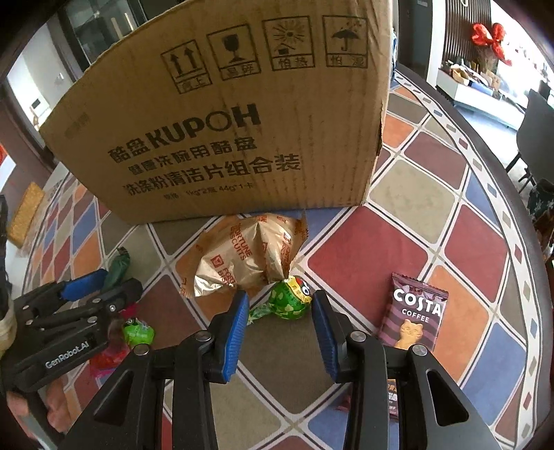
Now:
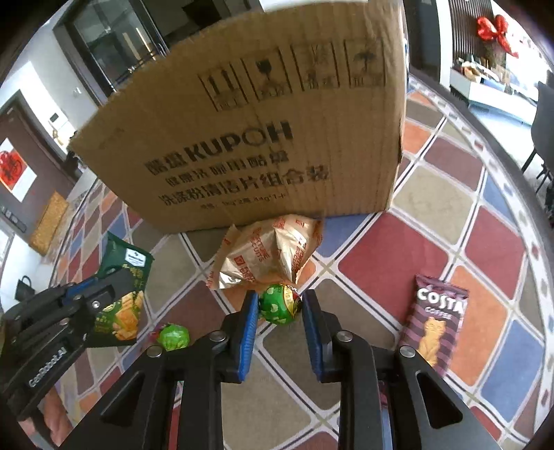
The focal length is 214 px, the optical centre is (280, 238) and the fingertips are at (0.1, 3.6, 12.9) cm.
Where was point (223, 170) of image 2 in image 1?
[187, 157]
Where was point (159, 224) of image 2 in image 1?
[124, 215]
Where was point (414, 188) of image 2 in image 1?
[392, 182]
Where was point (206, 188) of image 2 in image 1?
[170, 177]
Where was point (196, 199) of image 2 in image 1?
[160, 189]
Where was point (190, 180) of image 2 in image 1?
[153, 168]
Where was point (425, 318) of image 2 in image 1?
[401, 320]
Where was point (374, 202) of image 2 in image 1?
[349, 195]
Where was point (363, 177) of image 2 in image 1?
[337, 168]
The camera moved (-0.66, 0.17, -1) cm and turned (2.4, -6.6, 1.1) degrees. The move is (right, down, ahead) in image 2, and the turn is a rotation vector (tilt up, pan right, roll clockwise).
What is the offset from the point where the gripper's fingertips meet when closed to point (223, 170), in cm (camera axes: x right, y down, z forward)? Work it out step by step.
Match in image 1: (187, 157)
Lens distortion: too large to triangulate
Depth ≈ 12.7 cm
Right of the camera ≈ -3.5 cm
Down from the camera ≈ -4.3 cm
From the fingertips = (right, down, depth) - fingertips = (-3.5, -4.3, 12.7) - (0.1, 3.6, 12.9) = (-3.6, -7.9, -0.2) cm
Between the fingers? no
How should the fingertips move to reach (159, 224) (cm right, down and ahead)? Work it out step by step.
Match in image 1: (124, 215)
Lens distortion: too large to triangulate
Depth ≈ 19.5 cm
Right of the camera ≈ -12.5 cm
Down from the camera ≈ -1.4 cm
From the fingertips = (right, down, depth) - fingertips = (-12.5, -1.4, 19.5) - (0.1, 3.6, 12.9) = (-12.6, -5.0, 6.6) cm
Between the fingers? no
